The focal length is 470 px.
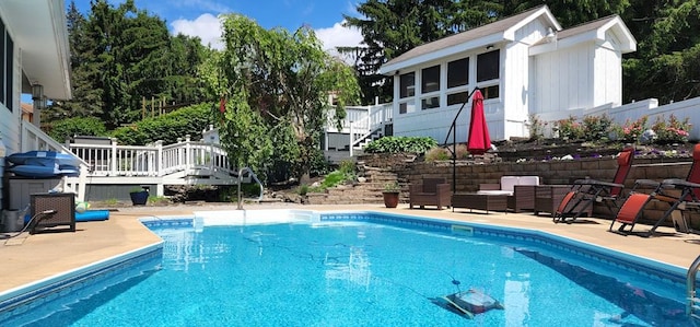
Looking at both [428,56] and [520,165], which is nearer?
[520,165]

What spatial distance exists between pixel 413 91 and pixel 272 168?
20.0ft

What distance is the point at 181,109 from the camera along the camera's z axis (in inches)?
1007

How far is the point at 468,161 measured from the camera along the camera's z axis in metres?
13.0

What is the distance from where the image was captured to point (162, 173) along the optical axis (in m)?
14.2

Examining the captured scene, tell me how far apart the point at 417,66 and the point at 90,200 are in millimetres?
11581

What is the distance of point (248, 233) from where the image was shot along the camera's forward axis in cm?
876

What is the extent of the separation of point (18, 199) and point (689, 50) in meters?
23.4

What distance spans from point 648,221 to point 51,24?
10.1 m

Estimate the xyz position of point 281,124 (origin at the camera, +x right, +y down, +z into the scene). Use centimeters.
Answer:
(-217, -125, 1494)

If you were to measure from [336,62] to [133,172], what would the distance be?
6989 millimetres

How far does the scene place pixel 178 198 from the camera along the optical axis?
567 inches

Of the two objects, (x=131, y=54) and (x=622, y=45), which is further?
(x=131, y=54)

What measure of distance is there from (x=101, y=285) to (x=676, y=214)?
702cm

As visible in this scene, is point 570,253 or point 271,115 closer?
point 570,253

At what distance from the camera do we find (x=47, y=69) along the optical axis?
37.0 feet

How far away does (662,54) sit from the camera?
21297mm

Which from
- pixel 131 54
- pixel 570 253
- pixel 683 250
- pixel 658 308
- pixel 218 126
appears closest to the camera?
pixel 658 308

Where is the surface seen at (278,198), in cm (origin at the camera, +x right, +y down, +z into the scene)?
(-214, 105, 1407)

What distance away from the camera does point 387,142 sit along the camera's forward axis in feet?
51.0

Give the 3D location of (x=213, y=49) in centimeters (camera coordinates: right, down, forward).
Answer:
(-428, -357, 1479)

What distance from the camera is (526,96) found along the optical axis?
15.1m

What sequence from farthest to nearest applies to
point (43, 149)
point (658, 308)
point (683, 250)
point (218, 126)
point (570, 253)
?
point (218, 126) > point (43, 149) > point (570, 253) > point (683, 250) > point (658, 308)
